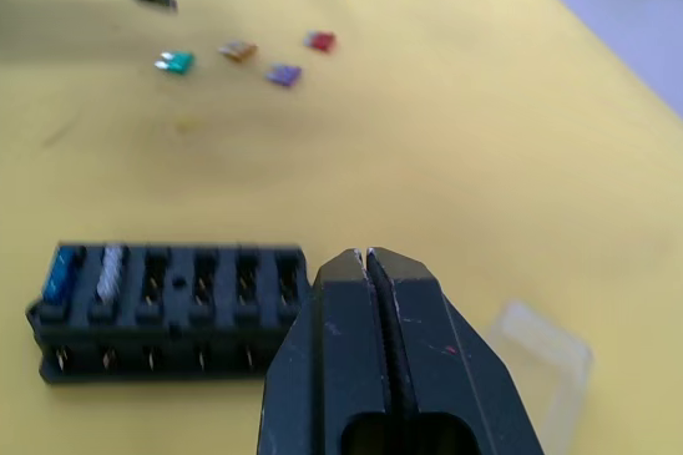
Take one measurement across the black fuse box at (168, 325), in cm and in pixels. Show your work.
Actual size ≈ 4.8 cm
Opposite edges: (168, 246), (168, 379)
Size in pixels = 379 - 246 = 133 px
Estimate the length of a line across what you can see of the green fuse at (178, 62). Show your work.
Actual size ≈ 1.9 cm
Opposite edges: (160, 59), (191, 64)
Size in pixels = √((191 - 160)² + (64 - 59)²) = 31 px
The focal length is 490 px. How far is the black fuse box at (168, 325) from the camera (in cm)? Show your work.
Distance = focal length × actual size / size in pixels = 490 × 4.8 / 133 = 17.7 cm
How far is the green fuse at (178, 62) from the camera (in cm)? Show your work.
Distance = focal length × actual size / size in pixels = 490 × 1.9 / 31 = 30.0 cm
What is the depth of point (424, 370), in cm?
6.2
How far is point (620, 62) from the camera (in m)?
0.374
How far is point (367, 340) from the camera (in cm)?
6.6
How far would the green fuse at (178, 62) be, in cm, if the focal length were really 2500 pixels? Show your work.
Distance = focal length × actual size / size in pixels = 2500 × 1.9 / 31 = 153.2 cm
